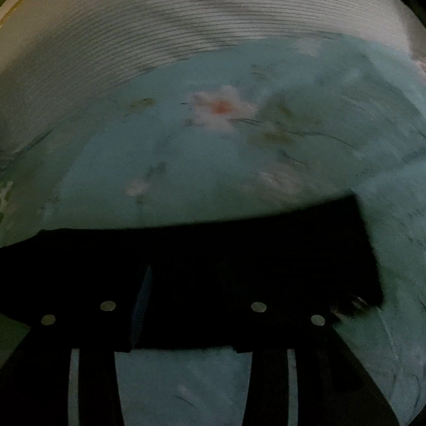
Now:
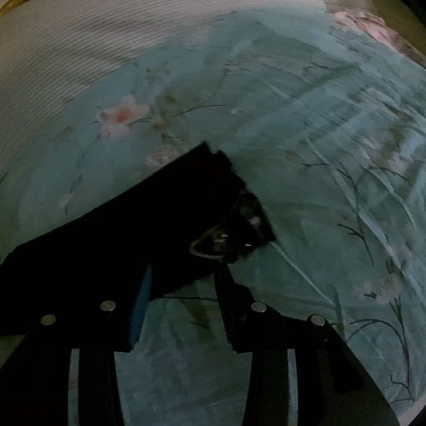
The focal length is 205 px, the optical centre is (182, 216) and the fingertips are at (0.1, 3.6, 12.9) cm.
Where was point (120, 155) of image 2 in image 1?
[221, 154]
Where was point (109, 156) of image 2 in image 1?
[205, 151]
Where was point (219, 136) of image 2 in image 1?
[346, 180]
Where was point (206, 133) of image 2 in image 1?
[331, 170]
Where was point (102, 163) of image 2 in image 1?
[195, 157]
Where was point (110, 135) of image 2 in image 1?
[205, 125]
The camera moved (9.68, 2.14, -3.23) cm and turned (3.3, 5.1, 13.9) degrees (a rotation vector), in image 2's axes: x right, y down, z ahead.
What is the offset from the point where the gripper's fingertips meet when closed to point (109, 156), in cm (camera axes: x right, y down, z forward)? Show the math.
In image 1: (205, 151)
Lens distortion: too large to triangulate
Depth ≈ 27.3 cm
Right of the camera ≈ -10.6 cm
Down from the camera ≈ -8.6 cm
From the fingertips = (right, down, depth) − fingertips = (-10.6, -8.6, 27.3) − (0.1, 3.6, 12.9) = (-10.7, -12.2, 14.4) cm
Between the fingers? no
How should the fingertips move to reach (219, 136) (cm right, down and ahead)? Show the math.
In image 1: (346, 180)
Lens distortion: too large to triangulate
Depth ≈ 20.3 cm
Right of the camera ≈ 3.9 cm
Down from the camera ≈ -8.4 cm
From the fingertips = (right, down, depth) − fingertips = (3.9, -8.4, 20.3) − (0.1, 3.6, 12.9) = (3.8, -12.0, 7.4) cm
Between the fingers? no
